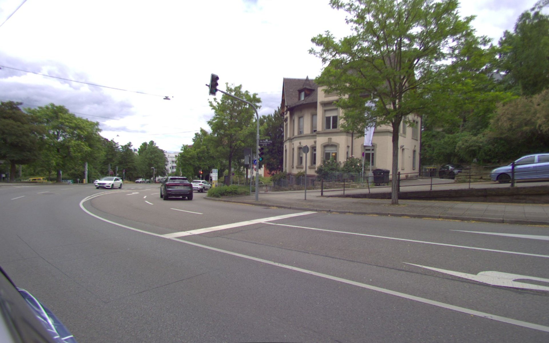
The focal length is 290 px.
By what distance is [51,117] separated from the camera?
4287 cm

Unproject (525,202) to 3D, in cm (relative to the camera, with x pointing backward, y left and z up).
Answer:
(-1099, -985, -121)

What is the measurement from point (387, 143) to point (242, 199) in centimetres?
1572

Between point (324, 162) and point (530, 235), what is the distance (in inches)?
892

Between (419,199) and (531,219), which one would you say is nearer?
(531,219)

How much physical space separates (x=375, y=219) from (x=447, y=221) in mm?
2041

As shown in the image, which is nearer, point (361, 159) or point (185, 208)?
point (185, 208)

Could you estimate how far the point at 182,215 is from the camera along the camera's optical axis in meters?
11.4

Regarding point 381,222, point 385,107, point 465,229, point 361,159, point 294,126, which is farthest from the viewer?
point 294,126

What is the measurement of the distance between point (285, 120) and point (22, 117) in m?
35.3

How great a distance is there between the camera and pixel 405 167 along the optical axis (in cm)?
3127

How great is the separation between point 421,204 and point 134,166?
64.0m

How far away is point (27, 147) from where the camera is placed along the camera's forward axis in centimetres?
3725

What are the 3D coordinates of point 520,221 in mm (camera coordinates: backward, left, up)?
(-7878, -6913, -1379)

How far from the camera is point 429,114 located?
12.1m

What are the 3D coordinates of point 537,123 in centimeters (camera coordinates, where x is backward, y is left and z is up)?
(-1673, -1565, 266)

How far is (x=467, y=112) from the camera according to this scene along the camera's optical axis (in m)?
10.6

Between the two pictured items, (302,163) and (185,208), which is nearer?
(185,208)

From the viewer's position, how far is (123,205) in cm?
1651

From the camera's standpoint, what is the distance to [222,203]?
18401 mm

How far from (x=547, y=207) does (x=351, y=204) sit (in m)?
6.53

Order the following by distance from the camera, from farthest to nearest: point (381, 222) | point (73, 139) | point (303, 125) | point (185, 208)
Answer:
1. point (73, 139)
2. point (303, 125)
3. point (185, 208)
4. point (381, 222)

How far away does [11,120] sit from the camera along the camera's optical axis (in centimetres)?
3772
